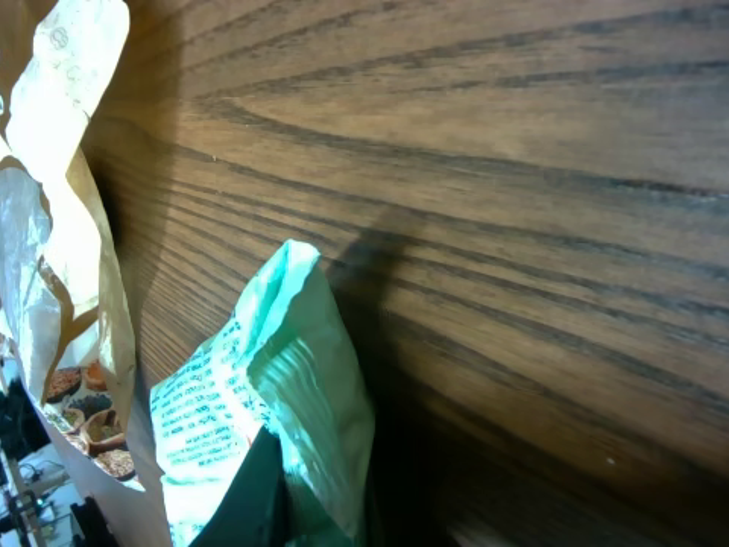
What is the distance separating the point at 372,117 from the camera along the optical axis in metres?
0.084

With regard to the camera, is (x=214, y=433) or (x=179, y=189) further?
(x=179, y=189)

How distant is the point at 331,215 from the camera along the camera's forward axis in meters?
0.098

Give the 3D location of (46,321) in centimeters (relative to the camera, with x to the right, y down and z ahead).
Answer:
(-12.0, 1.8, 17.9)

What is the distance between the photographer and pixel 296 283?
86mm

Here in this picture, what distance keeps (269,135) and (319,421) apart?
0.202ft

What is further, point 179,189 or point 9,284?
point 9,284

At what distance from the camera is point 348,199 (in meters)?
0.093

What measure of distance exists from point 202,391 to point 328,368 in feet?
0.125

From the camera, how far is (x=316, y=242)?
103 millimetres

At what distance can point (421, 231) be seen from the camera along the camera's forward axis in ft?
0.269

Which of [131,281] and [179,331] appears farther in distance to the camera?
[131,281]

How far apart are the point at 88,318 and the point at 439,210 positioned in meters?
0.161

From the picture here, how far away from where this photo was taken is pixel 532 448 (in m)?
0.077

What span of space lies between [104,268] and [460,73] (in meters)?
0.139

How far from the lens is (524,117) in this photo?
65mm

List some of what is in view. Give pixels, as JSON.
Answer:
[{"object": "packet", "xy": [268, 403]}]

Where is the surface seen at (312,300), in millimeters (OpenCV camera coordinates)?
(-9, 5, 87)
